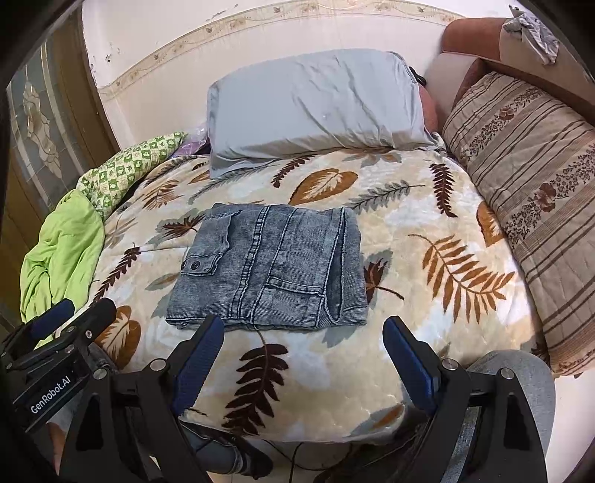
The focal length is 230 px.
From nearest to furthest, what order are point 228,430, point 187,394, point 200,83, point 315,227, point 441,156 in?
1. point 187,394
2. point 228,430
3. point 315,227
4. point 441,156
5. point 200,83

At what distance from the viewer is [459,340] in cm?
20.9

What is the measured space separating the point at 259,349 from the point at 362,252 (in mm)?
194

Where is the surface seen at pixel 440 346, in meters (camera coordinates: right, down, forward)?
(0.159, 0.108, 0.211)

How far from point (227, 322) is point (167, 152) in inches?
30.49

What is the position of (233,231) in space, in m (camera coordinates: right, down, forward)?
(-0.095, -0.029, 0.307)

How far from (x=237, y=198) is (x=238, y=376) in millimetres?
387

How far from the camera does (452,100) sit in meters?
0.508

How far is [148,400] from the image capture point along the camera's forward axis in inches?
1.91

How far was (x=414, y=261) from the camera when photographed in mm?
292

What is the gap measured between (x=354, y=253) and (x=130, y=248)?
1.610ft

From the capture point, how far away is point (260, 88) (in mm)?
530

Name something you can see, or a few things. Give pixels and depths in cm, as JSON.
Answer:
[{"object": "folded pants", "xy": [268, 268], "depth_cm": 26.7}]

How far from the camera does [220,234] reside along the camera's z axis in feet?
1.020

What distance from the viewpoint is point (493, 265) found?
0.829 ft

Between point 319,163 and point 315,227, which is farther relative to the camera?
point 319,163

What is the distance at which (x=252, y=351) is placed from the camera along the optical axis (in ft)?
0.795

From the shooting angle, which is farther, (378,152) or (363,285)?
(378,152)
